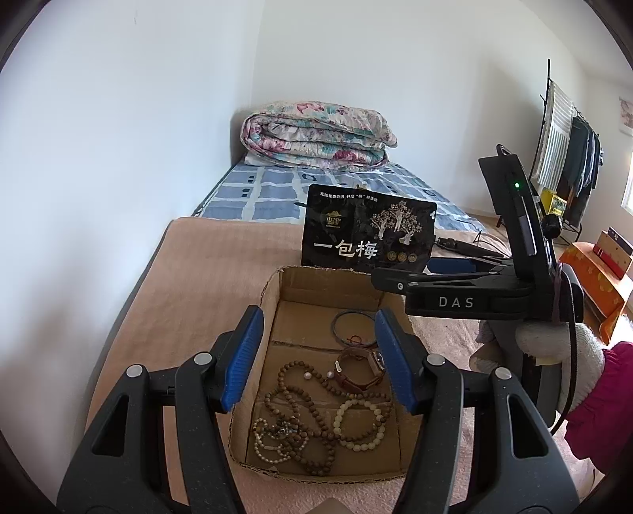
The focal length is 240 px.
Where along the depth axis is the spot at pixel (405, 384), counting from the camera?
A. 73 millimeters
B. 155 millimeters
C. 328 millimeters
A.
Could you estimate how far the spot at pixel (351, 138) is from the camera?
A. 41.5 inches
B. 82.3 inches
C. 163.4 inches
A.
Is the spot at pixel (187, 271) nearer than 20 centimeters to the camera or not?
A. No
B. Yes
A.
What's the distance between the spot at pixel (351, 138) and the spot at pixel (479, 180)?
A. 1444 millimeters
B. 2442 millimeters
A.
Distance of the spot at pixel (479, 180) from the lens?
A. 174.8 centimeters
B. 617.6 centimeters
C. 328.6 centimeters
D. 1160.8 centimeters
A.
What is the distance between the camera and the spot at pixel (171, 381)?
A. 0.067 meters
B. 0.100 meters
A.
